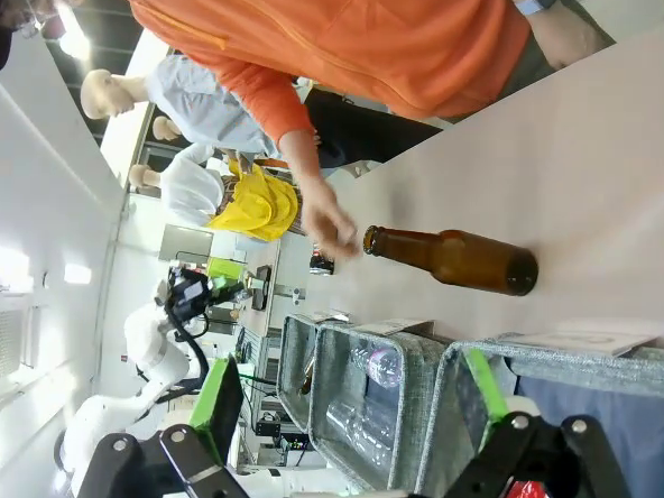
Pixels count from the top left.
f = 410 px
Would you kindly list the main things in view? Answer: Brown bottle, table, grey bins, clear plastic bottles, people, mannequins, white robot arm, green-tipped gripper
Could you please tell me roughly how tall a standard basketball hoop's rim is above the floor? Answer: A standard basketball rim is about 3.05 metres (10 feet) above the floor.
Determine whether the surface at [62, 348] or the surface at [307, 371] is closer to the camera. Answer: The surface at [307, 371].
Give me the range from the camera to the surface at [623, 108]. In m, please. Answer: 0.3 m.
The surface at [255, 351] vs the glossy bottle at pixel [461, 259]: how much deeper into the scene is the first (m)? Answer: 2.0 m.
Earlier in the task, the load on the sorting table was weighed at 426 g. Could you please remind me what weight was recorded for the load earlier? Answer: The recorded weight was 426 g.
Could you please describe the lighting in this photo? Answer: The room is brightly lit, with some overexposed glare from the lights on the left of the image.
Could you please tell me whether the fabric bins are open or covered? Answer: Open
